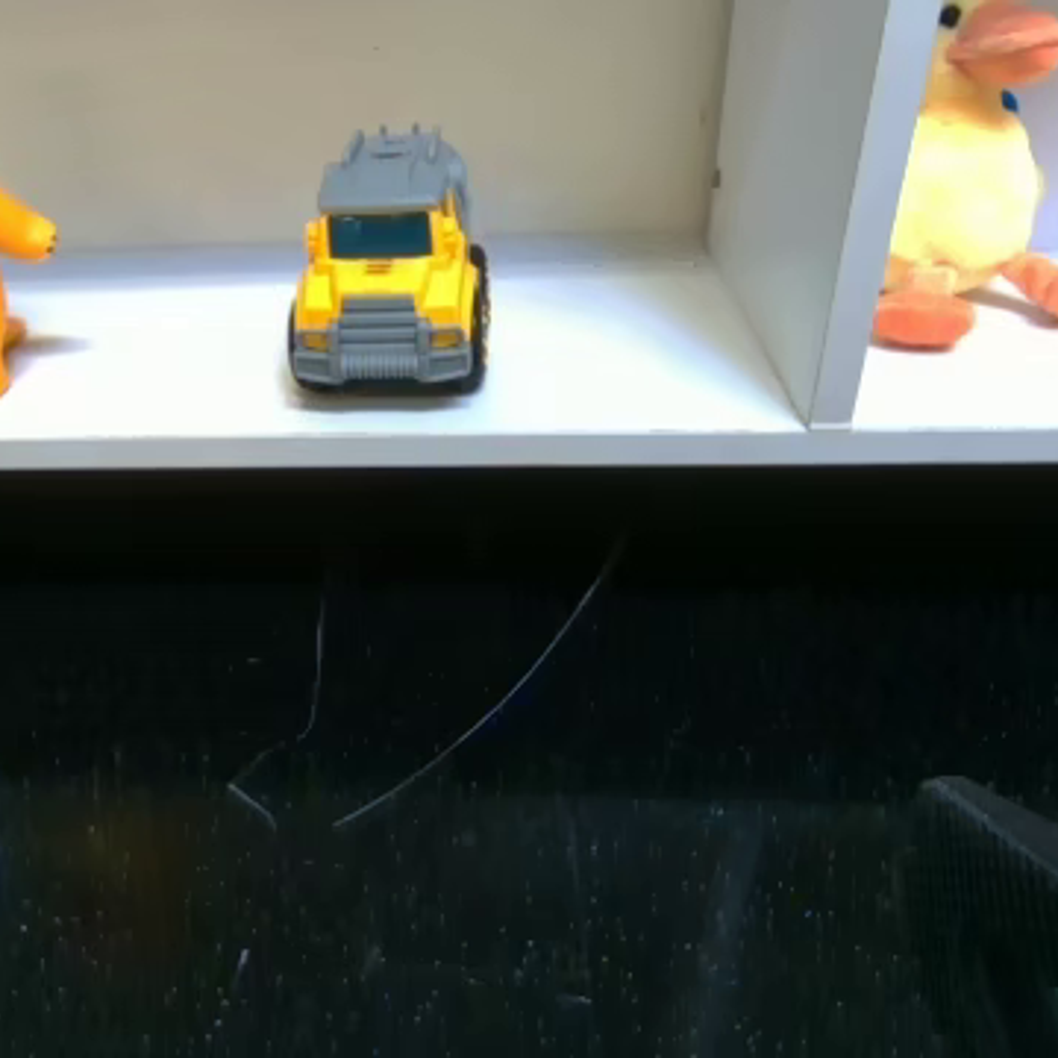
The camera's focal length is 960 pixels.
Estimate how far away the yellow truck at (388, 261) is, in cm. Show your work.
Actual span ≈ 8.2 cm
Edge pixels: (386, 385), (391, 132)
Apparent span = √((391 - 386)² + (385 - 132)²) = 253 px
Distance from the camera = focal length × actual span / apparent span = 960 × 8.2 / 253 = 31.1 cm
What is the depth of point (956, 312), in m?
0.310
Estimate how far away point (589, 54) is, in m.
0.411
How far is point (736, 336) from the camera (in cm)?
34.5
